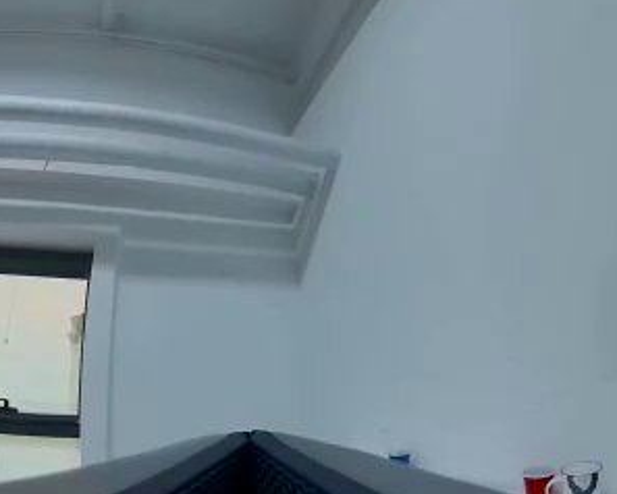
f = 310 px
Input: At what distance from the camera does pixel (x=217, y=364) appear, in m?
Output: 1.33 meters
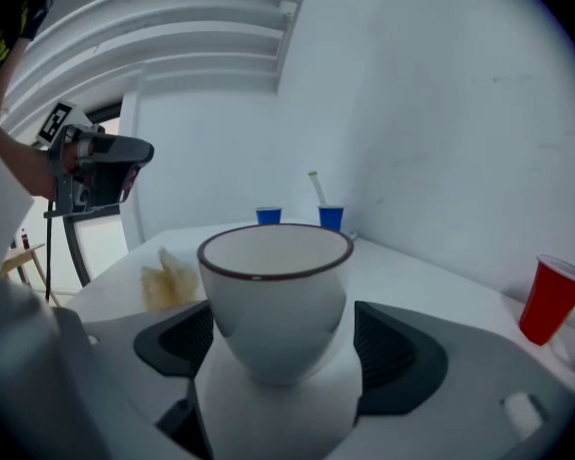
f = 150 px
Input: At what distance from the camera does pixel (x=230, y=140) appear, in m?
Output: 0.83 meters
